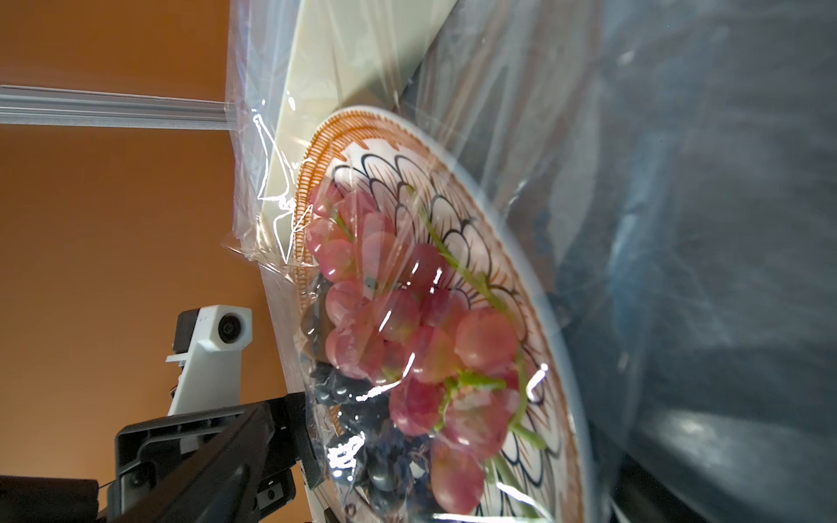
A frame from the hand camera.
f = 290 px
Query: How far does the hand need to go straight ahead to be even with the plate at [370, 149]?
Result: 6.3 cm
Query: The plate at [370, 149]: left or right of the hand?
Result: Left
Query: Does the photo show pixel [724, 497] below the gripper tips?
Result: Yes
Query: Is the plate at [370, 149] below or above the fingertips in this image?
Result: Above
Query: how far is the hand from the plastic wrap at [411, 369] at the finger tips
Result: 1.5 cm
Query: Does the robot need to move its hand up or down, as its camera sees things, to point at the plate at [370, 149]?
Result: Up
